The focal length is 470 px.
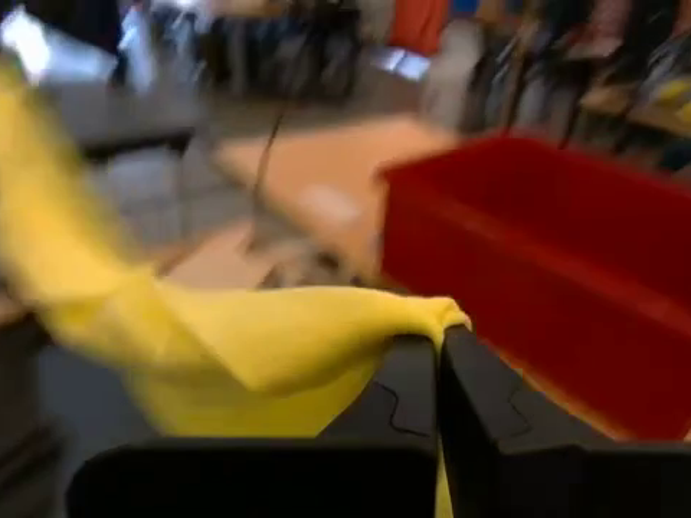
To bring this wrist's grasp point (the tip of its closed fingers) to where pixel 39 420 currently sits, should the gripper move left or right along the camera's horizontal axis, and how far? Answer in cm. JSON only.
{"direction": "left", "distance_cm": 41.0}

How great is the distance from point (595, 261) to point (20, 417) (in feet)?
3.22

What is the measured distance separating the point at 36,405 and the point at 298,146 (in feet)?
3.52

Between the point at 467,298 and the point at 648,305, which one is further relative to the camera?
the point at 467,298

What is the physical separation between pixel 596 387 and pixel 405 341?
629 millimetres

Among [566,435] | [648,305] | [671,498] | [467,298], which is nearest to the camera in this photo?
[671,498]

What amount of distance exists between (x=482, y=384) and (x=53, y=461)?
0.67 metres

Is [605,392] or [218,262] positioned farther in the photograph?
[218,262]

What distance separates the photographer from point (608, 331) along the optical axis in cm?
56.0

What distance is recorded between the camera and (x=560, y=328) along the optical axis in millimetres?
614

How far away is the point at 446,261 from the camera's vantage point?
73.9cm

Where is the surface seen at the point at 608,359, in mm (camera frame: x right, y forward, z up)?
(341, 575, -130)

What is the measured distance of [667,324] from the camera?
492 mm

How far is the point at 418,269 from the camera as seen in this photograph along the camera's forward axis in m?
0.81

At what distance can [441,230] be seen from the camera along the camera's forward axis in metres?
0.72

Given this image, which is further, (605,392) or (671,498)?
(605,392)

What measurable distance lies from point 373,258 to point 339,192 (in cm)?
33.1

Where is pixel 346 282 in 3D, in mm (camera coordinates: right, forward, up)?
(3, 885, -45)

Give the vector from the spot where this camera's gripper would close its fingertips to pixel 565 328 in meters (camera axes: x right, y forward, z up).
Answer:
(0.279, 0.502, -0.076)

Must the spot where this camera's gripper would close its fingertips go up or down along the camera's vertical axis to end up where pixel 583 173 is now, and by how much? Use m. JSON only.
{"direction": "up", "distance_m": 0.189}

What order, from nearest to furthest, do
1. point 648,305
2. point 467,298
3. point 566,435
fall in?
point 566,435
point 648,305
point 467,298

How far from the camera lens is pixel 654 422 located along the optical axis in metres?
0.56

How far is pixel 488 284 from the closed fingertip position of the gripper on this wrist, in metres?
0.61

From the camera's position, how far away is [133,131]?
49.55 inches

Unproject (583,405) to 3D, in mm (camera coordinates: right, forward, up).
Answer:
(338, 632, -208)

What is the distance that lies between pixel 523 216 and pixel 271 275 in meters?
0.57

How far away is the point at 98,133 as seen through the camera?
4.054 ft
